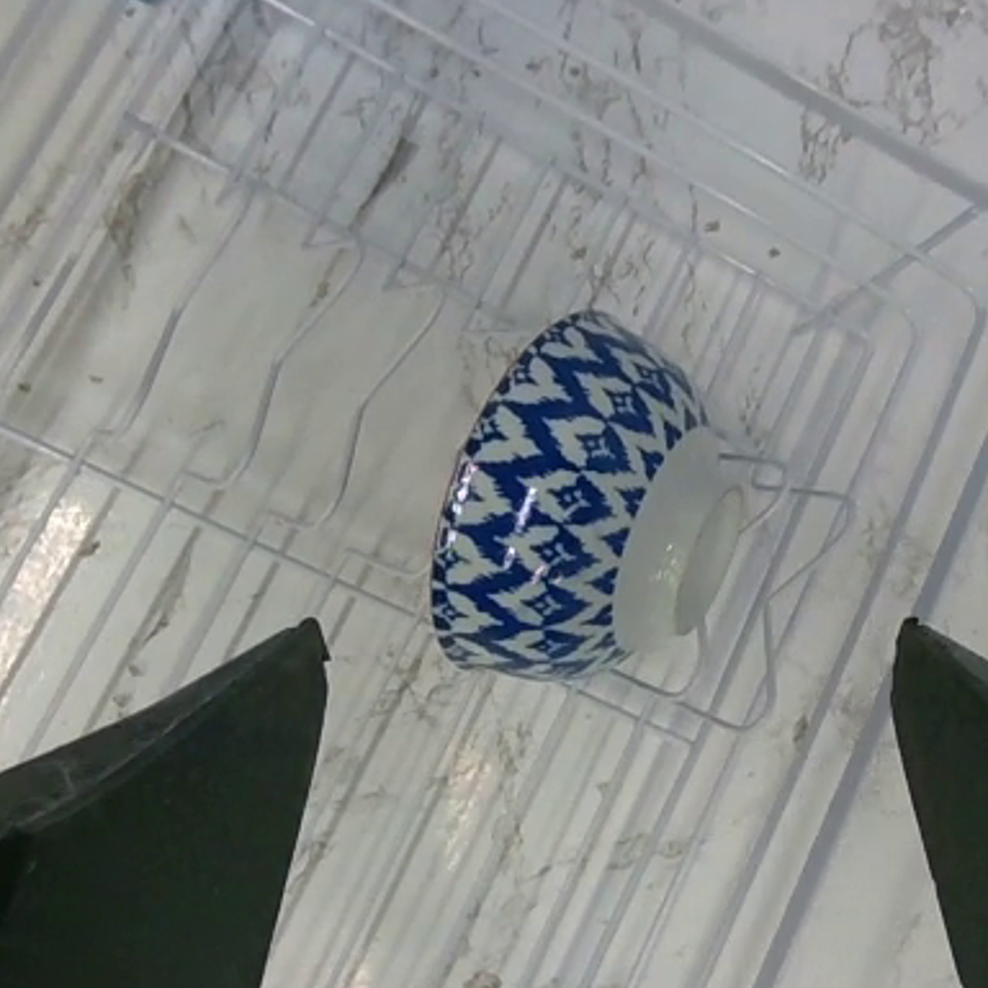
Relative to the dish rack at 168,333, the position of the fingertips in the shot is lower.
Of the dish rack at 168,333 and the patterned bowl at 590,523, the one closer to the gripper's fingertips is the patterned bowl.
